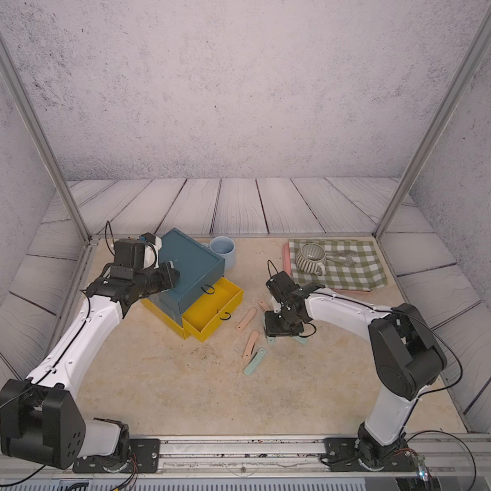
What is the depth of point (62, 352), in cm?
46.1
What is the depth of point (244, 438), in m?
0.777
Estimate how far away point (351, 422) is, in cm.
79.6
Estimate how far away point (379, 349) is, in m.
0.502
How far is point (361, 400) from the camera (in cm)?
83.9
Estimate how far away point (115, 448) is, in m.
0.636
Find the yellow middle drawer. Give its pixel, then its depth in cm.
(214, 311), 85.0 cm
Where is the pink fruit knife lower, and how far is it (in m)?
(253, 338), 0.941 m
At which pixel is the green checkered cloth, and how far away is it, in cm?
(352, 264), 111.2 cm
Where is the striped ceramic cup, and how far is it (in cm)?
(311, 257), 114.2 cm
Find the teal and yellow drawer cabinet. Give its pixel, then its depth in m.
(202, 297), 0.874 m
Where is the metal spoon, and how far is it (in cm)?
(348, 258), 115.3 cm
